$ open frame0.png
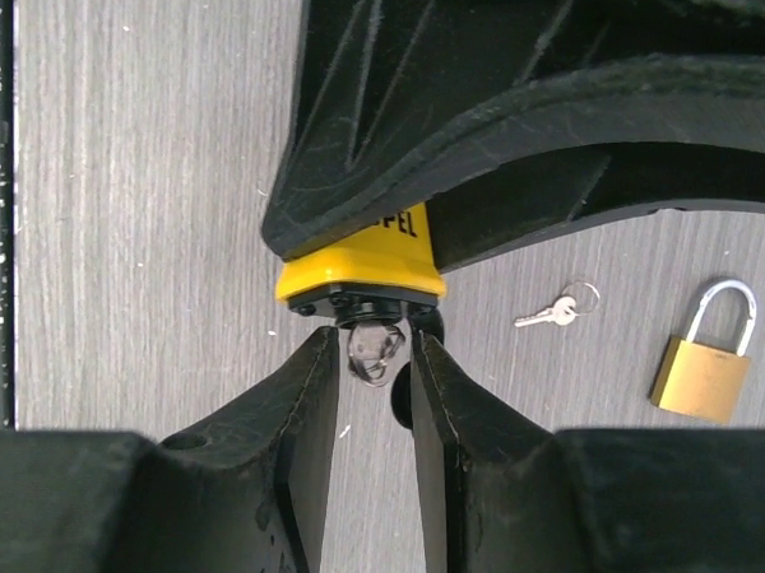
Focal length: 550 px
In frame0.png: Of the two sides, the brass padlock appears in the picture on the right.
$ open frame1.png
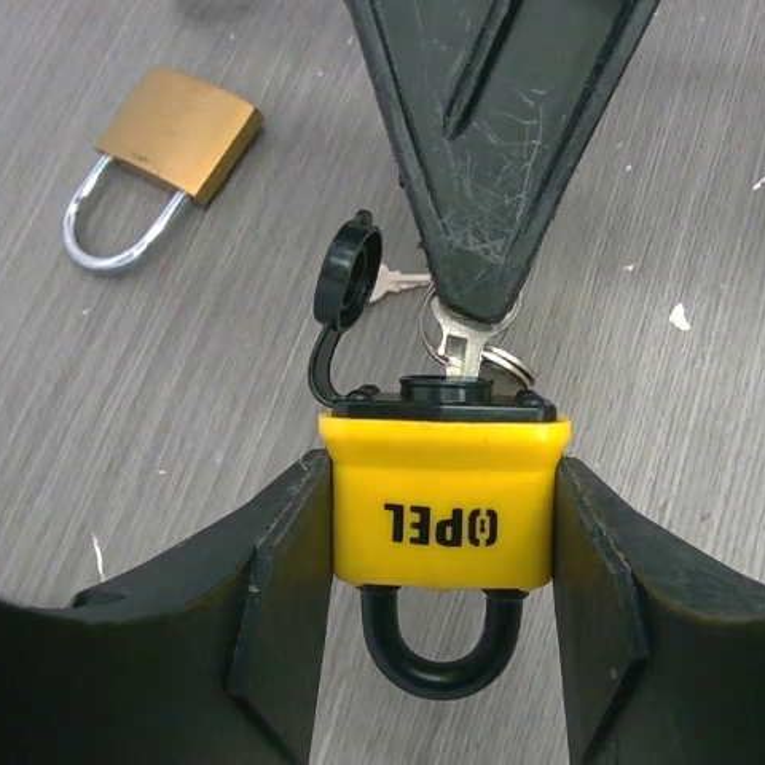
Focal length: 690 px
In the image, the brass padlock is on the left.
